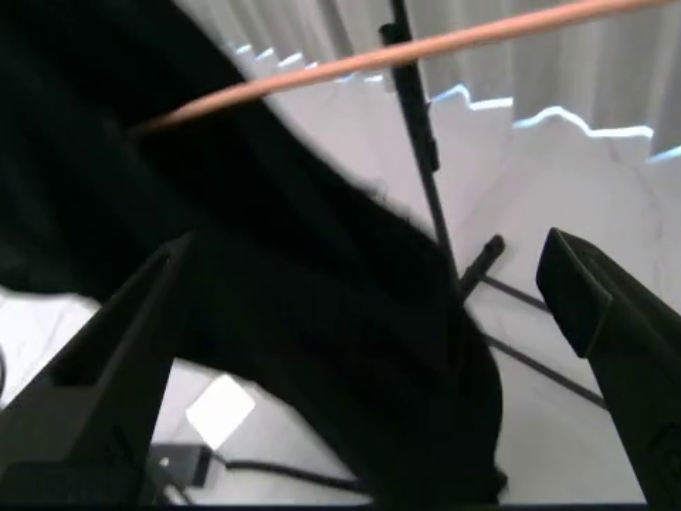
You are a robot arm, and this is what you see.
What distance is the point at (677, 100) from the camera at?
Roughly 114.8 cm.
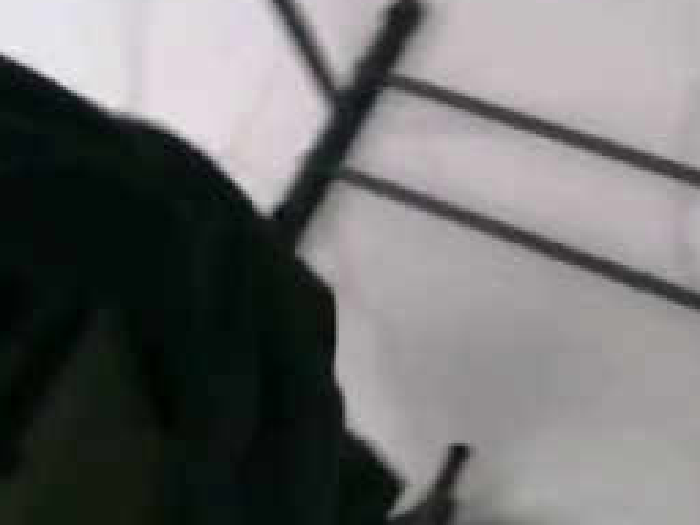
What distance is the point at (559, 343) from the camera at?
Roughly 96.9 cm.
